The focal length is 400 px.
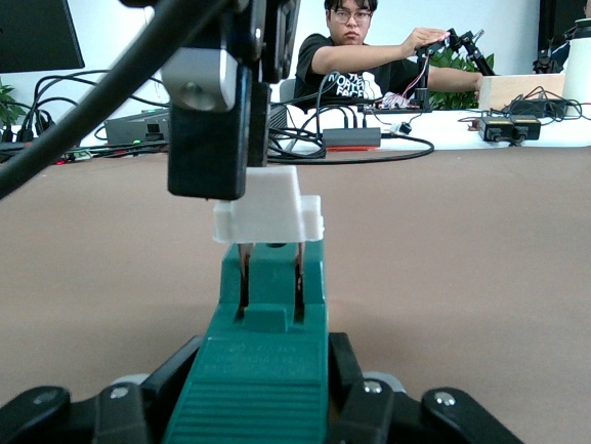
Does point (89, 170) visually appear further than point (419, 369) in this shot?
Yes

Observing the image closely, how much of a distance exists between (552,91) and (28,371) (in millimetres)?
1252

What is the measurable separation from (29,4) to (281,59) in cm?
80.1

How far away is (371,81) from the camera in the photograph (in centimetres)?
168.6

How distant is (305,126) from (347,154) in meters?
0.211

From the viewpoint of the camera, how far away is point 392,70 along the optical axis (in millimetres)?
1992

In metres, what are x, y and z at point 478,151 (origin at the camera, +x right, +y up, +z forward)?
(0.266, 0.102, 0.568)

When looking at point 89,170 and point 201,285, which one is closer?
point 201,285

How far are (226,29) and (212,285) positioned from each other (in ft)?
0.569

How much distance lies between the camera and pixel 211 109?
0.103 meters

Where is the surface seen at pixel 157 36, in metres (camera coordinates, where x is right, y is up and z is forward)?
(-0.026, 0.035, 0.074)

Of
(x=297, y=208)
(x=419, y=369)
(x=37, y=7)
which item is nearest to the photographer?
(x=297, y=208)

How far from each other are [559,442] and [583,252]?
0.171 metres

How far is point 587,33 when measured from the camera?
35.10 inches

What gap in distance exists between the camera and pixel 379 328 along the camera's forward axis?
7.69 inches

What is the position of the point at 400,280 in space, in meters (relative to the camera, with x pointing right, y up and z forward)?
(0.063, -0.035, 0.238)

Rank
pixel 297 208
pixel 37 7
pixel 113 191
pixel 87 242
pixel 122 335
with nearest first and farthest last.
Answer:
pixel 297 208 < pixel 122 335 < pixel 87 242 < pixel 113 191 < pixel 37 7

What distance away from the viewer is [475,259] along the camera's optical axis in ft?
0.843

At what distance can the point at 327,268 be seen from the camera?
10.11 inches

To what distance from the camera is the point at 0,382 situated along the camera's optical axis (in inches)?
6.82

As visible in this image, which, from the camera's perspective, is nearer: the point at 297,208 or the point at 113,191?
the point at 297,208

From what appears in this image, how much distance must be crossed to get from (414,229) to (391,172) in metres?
0.178

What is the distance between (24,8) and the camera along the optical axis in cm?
71.6
